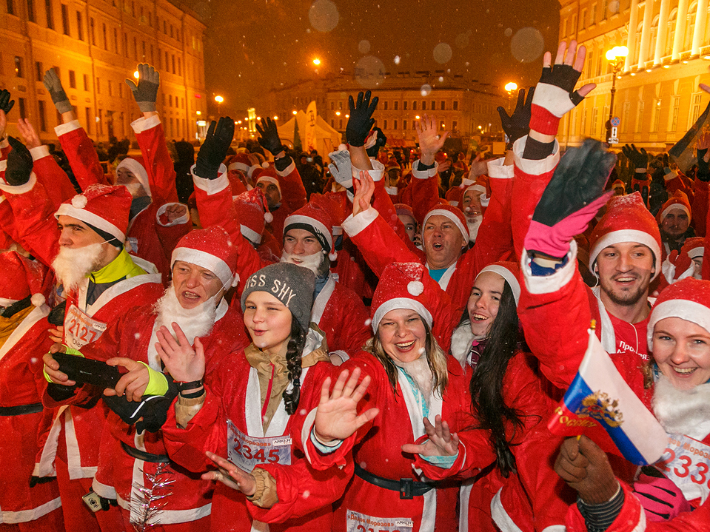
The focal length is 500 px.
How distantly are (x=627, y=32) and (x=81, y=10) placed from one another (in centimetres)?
4369

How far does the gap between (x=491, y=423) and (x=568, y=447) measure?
1018 mm

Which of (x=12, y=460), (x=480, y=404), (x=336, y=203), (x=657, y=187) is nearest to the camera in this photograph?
(x=480, y=404)

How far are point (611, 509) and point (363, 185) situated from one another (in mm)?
2519

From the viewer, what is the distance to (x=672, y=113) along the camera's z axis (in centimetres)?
3427

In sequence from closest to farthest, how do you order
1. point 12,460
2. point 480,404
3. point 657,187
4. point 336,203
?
point 480,404
point 12,460
point 336,203
point 657,187

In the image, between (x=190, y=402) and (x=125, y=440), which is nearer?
(x=190, y=402)

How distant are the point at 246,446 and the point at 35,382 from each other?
1947 millimetres

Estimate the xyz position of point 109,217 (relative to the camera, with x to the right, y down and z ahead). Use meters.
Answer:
(-1.71, -0.33, 3.47)

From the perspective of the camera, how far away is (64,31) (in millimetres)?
37199

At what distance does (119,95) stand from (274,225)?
45649 millimetres

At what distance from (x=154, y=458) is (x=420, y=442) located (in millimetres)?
1530

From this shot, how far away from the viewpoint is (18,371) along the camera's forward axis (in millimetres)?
3403

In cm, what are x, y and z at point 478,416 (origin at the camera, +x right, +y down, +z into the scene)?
(64, 78, 258)

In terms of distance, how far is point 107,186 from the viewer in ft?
11.9

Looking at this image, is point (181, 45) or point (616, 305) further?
point (181, 45)

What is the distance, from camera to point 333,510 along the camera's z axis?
9.12 feet

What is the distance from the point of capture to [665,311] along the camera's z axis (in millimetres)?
2169

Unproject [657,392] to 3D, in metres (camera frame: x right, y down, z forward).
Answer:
(1.27, 0.53, 2.10)

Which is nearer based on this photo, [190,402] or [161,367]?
[190,402]

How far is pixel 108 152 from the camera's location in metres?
15.3

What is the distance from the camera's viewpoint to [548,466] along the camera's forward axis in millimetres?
2215

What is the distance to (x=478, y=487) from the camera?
2.85 meters
